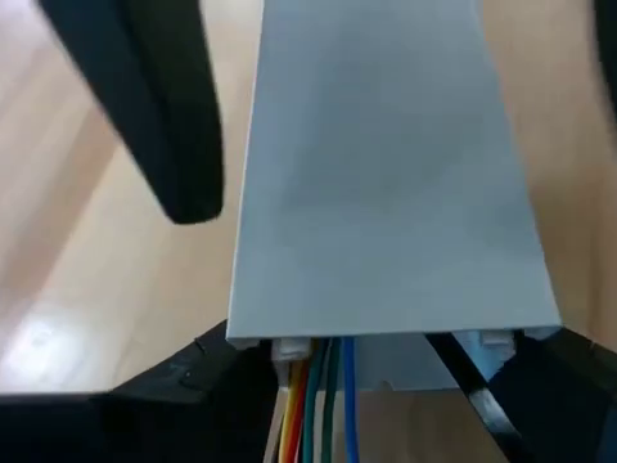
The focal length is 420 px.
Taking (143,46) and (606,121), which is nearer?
(143,46)

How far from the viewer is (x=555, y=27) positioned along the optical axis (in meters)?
0.176

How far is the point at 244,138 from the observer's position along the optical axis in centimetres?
18.1

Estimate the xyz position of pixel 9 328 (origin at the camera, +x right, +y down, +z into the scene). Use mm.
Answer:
(-113, 37, 166)

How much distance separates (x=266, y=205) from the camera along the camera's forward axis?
8.9 cm

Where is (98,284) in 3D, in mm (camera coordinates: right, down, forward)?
(-80, 21, 166)

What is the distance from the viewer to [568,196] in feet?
0.463

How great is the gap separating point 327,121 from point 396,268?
4.0cm

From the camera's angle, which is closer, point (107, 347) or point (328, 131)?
point (328, 131)

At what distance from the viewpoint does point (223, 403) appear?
62mm

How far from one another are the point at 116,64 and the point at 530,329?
0.272 feet

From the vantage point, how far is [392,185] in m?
0.088

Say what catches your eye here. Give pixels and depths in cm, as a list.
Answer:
- channel (379, 167): 9.1 cm

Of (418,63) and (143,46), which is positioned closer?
(143,46)

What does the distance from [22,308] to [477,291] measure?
0.171 m

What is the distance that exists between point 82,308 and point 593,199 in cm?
19.1

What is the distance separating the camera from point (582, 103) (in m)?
0.156

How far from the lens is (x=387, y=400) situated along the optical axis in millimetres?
125
